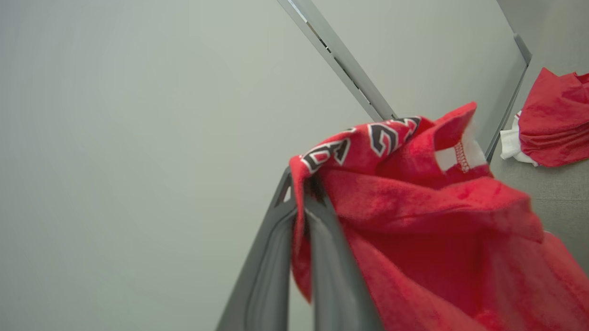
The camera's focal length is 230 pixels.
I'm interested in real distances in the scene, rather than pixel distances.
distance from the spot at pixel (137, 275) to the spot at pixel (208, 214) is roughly 15.3 cm
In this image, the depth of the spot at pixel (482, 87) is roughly 87.5 cm.
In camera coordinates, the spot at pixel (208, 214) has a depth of 45.0 cm.
